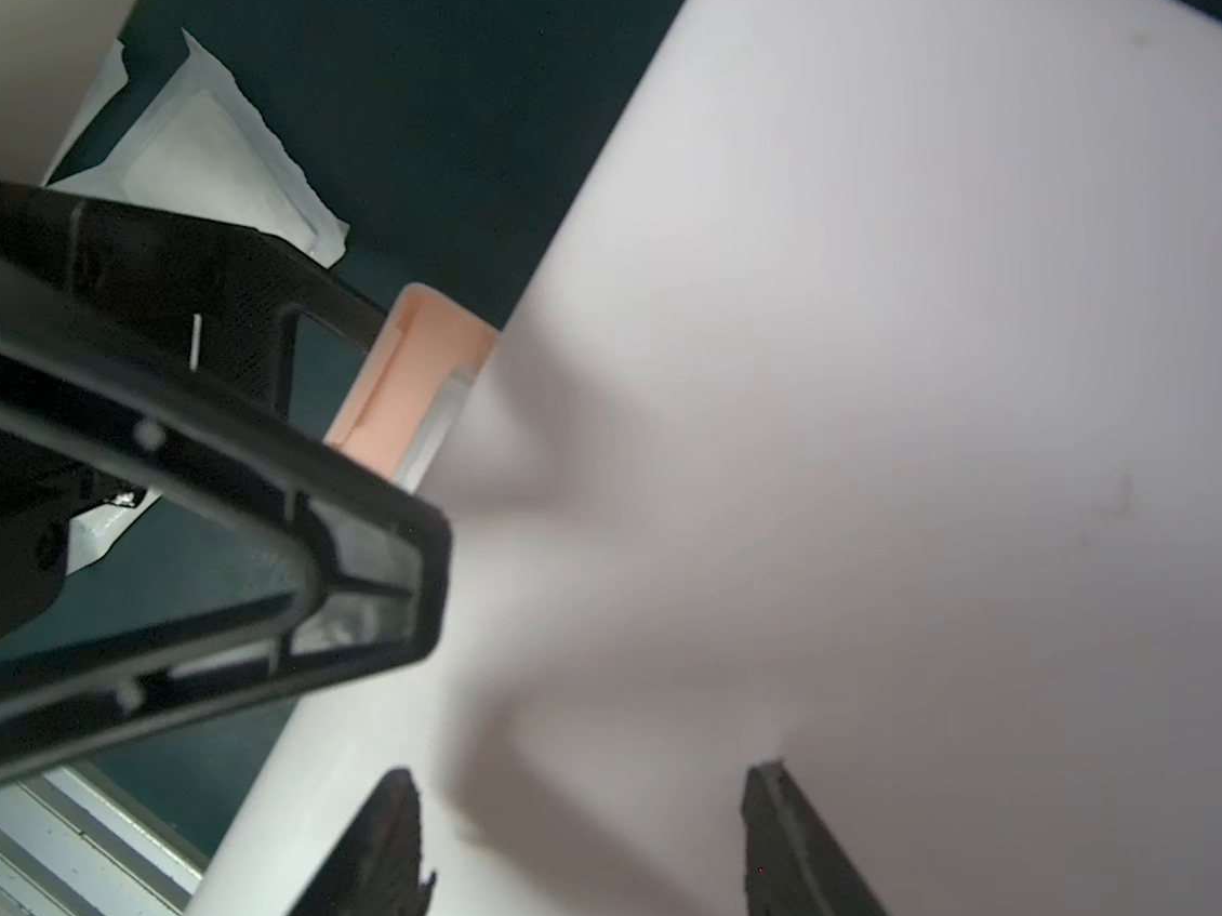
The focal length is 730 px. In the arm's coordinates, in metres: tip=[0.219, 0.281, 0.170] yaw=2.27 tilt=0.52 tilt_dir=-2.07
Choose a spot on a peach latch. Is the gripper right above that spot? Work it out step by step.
Peach latch: at (409, 375)
Where the gripper would land: (579, 783)
Error right in the picture ≈ -0.046 m
Error up in the picture ≈ 0.058 m
Picture right, in the arm's axes = (cos(yaw), sin(yaw)) = (cos(2.27), sin(2.27)) = (-0.644, 0.765)
Picture up, in the arm's axes = (-sin(yaw), cos(yaw)) = (-0.765, -0.644)
Move = error right * picture right + error up * picture up = -0.046 * (-0.644, 0.765) + 0.058 * (-0.765, -0.644) = (-0.015, -0.073) m
New position = tip + move = (0.219, 0.281) + (-0.015, -0.073) = (0.204, 0.208) m
Length of the move = sqrt((-0.015)^2 + (-0.073)^2) = 0.075 m
Lined up (within 0.02 m)? 0.075 >= 0.02, so no
